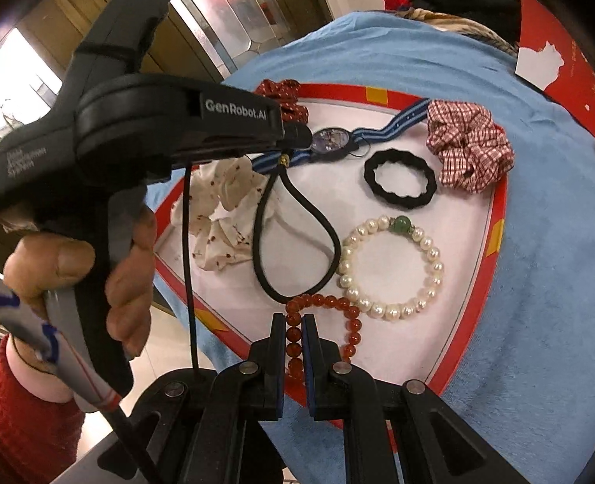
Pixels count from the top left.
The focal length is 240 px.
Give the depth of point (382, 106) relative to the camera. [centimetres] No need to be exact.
Roughly 22 cm from the viewpoint.

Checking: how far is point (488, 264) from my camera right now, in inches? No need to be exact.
I'd estimate 4 in.

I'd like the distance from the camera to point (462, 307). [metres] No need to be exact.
0.12 m.

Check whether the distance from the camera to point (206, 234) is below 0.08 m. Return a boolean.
False

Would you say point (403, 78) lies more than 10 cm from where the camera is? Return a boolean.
True

